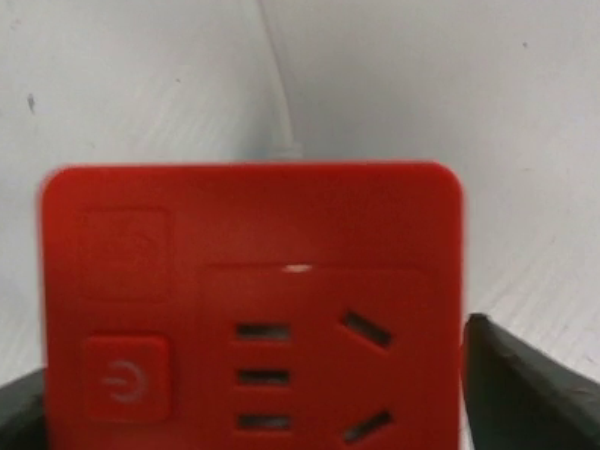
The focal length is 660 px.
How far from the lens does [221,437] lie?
0.287ft

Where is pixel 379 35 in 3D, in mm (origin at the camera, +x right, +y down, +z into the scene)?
(28, -68, 236)

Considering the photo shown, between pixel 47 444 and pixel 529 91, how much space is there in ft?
0.647

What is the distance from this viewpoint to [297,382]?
0.282 ft

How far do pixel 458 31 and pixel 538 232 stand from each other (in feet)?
0.250

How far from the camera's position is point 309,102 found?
24.0cm

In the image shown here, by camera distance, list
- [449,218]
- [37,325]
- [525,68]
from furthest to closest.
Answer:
[37,325], [525,68], [449,218]

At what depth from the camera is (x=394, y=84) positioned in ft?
0.774

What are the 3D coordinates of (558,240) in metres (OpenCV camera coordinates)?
(0.091, 0.005, 0.230)

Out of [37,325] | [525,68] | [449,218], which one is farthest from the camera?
[37,325]

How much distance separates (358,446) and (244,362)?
0.019 meters

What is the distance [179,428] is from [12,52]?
209mm

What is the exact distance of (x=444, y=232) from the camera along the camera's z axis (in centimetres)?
8.3

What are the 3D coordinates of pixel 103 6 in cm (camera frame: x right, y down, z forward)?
(-7.3, -8.1, 24.7)

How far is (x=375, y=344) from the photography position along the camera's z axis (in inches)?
3.34

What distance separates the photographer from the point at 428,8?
0.234m

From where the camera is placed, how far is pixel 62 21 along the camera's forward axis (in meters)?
0.249

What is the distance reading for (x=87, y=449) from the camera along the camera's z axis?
90mm

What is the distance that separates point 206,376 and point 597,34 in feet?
0.668

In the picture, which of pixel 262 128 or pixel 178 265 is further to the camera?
pixel 262 128

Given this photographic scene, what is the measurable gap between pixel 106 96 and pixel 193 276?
0.179m

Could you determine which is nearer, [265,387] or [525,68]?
[265,387]

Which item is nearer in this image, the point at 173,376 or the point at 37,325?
the point at 173,376
